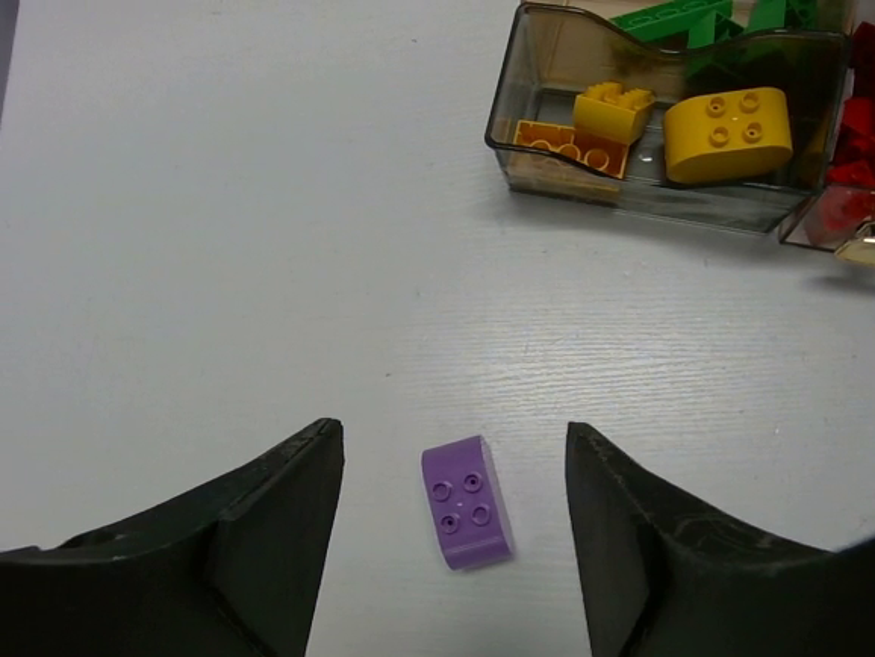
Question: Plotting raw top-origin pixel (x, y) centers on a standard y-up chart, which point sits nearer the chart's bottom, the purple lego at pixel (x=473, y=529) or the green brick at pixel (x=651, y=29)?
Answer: the green brick

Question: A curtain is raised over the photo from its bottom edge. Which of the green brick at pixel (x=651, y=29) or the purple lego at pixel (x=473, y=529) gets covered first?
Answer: the purple lego

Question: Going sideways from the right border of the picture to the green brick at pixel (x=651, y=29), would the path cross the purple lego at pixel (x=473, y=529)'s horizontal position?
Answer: no

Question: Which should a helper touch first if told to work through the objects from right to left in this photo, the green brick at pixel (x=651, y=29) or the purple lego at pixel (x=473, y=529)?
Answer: the green brick

